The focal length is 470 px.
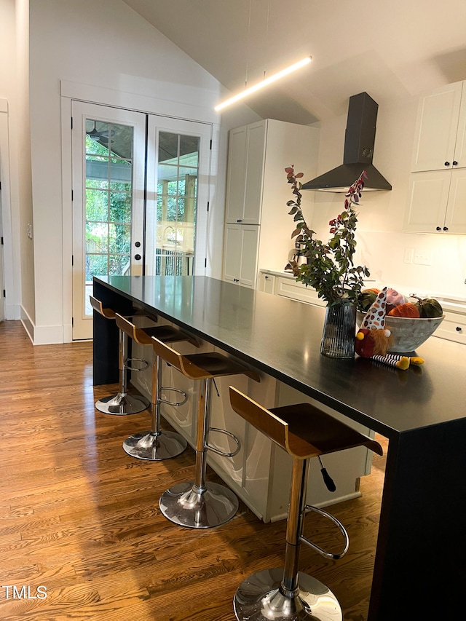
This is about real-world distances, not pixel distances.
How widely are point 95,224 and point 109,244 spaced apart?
25cm

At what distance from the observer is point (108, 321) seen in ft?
12.4

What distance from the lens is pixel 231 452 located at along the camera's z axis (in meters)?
2.42

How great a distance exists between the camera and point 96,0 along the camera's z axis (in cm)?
465

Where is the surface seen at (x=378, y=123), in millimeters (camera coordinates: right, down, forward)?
(1368, -1753, 4426)

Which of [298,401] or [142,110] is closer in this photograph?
[298,401]

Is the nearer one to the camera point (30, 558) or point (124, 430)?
point (30, 558)

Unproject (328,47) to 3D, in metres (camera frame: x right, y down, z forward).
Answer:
(0.79, -2.20, 3.95)

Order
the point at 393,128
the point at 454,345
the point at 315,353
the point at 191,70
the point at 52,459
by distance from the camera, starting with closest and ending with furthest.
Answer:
the point at 315,353 < the point at 454,345 < the point at 52,459 < the point at 393,128 < the point at 191,70

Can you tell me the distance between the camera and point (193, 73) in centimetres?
523

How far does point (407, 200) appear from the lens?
3.85 meters

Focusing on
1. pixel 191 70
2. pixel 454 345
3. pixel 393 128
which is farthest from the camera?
pixel 191 70

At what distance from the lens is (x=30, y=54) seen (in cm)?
445

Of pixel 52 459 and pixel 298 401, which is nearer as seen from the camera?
pixel 298 401

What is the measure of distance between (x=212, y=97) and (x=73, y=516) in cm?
467

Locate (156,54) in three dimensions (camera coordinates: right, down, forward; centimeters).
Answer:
(-82, -271, 502)

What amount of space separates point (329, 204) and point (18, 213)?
12.3 feet

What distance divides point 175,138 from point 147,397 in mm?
3081

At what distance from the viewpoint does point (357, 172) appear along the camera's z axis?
4383mm

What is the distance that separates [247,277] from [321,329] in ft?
10.6

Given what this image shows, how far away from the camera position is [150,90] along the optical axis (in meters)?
5.04

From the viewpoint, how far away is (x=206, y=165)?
5488mm

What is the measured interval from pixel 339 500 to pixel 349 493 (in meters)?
0.07
